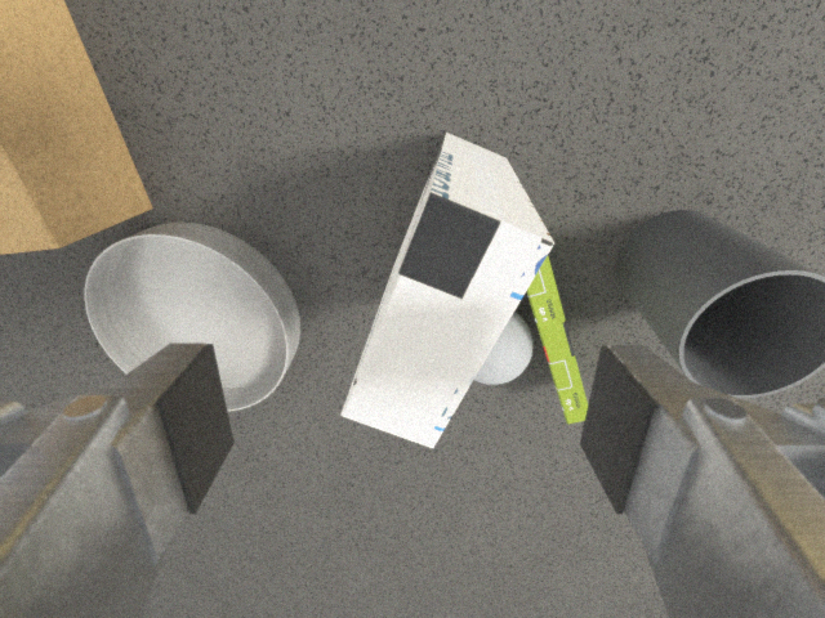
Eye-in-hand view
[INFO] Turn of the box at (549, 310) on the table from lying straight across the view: 68°
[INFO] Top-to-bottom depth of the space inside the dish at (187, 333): 21 millimetres
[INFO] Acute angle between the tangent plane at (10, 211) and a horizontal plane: 0°
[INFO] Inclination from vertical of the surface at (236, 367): 90°
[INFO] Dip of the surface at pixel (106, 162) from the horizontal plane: 90°
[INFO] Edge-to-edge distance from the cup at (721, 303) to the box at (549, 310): 33 millimetres
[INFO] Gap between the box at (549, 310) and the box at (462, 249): 17 millimetres
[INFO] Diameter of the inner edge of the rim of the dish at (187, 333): 116 millimetres
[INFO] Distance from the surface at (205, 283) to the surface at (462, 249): 201 millimetres
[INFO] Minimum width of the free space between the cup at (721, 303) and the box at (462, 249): 72 millimetres
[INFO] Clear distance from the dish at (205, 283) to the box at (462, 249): 63 millimetres
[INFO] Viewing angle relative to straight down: 29°
